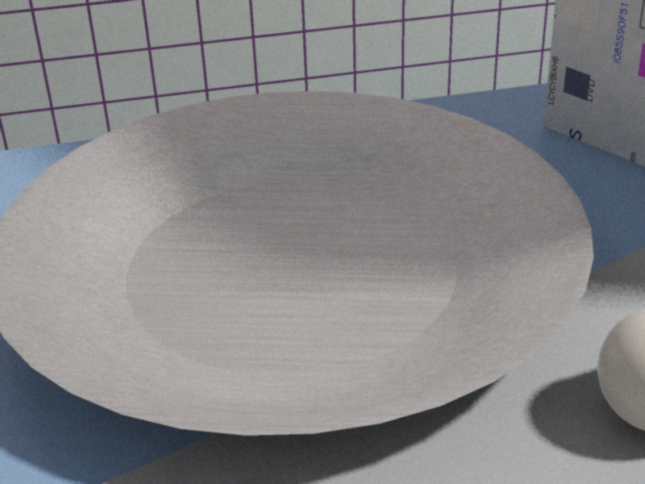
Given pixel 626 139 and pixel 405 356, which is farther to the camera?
pixel 626 139

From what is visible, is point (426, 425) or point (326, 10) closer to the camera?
point (426, 425)

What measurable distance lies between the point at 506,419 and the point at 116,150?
0.614 feet

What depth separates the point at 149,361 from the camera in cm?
31.0

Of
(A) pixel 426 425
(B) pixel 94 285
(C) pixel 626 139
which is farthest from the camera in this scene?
(C) pixel 626 139

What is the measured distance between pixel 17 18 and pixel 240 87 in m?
0.143

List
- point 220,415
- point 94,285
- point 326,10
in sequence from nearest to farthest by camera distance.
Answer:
point 220,415 < point 94,285 < point 326,10

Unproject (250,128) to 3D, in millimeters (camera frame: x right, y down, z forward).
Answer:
(-29, -46, 417)

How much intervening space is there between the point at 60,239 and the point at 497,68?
1.373 feet

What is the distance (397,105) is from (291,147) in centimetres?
4.6

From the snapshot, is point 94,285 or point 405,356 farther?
point 94,285

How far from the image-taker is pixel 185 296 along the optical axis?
13.53 inches

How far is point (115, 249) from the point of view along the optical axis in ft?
1.192

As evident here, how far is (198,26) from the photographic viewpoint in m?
0.641

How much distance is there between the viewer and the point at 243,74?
66.4 cm

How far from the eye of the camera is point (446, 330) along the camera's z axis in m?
0.320

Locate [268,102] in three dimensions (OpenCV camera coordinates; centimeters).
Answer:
(-2.2, -5.7, 42.4)

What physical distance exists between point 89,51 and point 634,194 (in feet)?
1.206

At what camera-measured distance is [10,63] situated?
2.064 feet

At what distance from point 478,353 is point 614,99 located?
161 millimetres

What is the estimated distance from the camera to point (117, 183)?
38.7 centimetres

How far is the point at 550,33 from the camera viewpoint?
693 mm

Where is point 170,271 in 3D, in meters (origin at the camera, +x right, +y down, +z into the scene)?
(-0.052, 0.010, 0.356)
